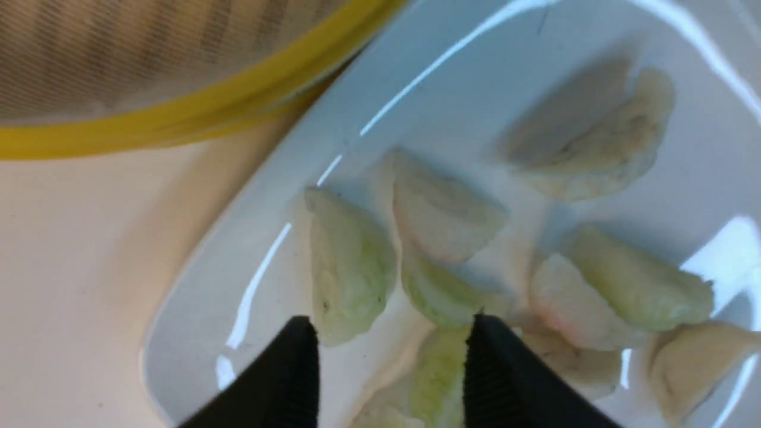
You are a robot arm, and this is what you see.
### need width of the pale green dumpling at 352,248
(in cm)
Best guess: 3.0cm.

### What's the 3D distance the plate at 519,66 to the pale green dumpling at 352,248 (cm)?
They're about 8.1cm apart.

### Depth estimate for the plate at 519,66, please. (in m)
Maybe 0.176m.

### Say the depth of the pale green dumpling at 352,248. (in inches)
Looks like 7.1in.

